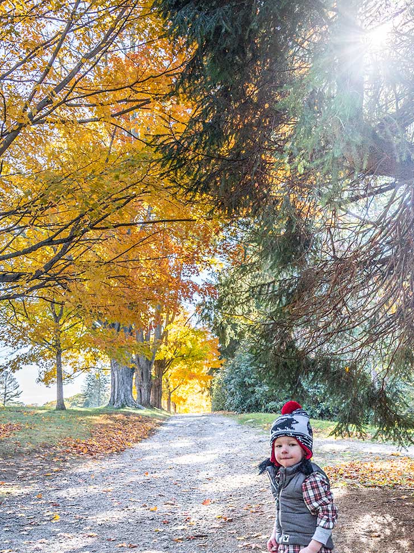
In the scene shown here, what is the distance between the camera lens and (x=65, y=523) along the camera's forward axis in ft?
20.8

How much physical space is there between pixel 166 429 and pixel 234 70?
15.6 meters

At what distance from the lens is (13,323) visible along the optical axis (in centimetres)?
1841

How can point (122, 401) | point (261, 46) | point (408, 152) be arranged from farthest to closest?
point (122, 401) → point (261, 46) → point (408, 152)

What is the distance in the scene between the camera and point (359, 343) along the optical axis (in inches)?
316

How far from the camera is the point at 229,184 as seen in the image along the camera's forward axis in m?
6.06

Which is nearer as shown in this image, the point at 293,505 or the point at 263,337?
the point at 293,505

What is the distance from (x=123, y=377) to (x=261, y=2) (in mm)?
21089

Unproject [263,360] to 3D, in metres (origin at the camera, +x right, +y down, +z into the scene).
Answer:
(0.75, 1.11, 6.77)

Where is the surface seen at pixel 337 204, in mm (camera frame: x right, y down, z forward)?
(1180, -633, 4753)

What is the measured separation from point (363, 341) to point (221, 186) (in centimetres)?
290

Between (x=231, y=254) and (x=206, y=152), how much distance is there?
2679mm

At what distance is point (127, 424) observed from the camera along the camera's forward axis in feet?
59.1

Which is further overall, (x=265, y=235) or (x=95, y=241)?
(x=95, y=241)

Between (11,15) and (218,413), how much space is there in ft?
80.2

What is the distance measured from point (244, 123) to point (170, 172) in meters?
1.05

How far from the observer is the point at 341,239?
257 inches

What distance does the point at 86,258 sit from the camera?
10909mm

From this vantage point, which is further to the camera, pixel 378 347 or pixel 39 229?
pixel 39 229

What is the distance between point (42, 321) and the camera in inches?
722

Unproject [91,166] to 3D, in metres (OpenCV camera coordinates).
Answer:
(-1.86, -1.74, 8.58)

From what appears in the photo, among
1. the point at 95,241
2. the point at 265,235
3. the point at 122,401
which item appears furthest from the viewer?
the point at 122,401

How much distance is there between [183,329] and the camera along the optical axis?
26.5 m
